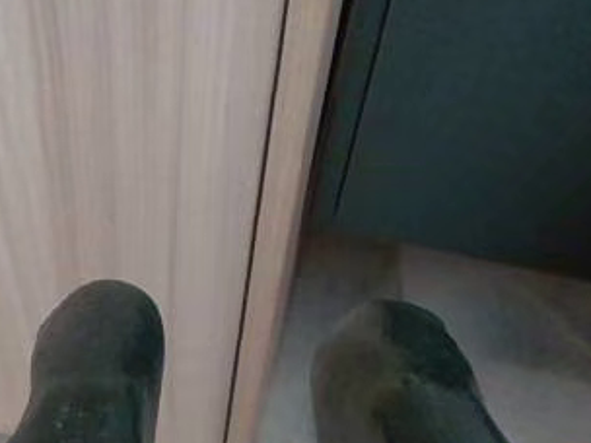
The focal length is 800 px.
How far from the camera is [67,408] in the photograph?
6.8 cm

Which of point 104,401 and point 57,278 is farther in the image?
point 57,278

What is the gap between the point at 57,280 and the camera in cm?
42.4

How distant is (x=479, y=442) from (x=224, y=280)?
1.100ft

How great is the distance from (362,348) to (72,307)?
37mm

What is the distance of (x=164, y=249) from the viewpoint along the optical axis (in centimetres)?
39.3

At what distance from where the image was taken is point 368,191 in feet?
1.83

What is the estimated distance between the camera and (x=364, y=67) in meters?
0.49

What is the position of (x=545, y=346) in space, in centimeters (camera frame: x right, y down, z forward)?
(26.0, 13.4, 86.1)

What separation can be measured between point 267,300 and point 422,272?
52.8 cm

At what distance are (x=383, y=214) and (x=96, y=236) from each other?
239 millimetres

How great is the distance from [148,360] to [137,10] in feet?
0.80

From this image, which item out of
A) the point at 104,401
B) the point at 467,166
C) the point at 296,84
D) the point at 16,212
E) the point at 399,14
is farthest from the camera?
the point at 467,166

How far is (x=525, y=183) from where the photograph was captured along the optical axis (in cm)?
53.3

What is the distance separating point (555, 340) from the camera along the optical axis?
86.7 centimetres

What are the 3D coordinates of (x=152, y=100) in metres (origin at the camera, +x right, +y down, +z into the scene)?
(-0.061, -0.051, 0.334)

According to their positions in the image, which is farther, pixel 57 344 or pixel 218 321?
pixel 218 321

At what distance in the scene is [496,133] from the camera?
511mm

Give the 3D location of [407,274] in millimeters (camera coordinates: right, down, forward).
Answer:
(122, 61, 900)

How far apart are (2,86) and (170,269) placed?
0.401 ft

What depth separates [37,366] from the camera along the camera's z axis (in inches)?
3.26

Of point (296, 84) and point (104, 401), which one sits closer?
point (104, 401)

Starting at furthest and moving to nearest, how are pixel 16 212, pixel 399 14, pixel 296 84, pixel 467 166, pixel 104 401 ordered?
pixel 467 166, pixel 399 14, pixel 16 212, pixel 296 84, pixel 104 401
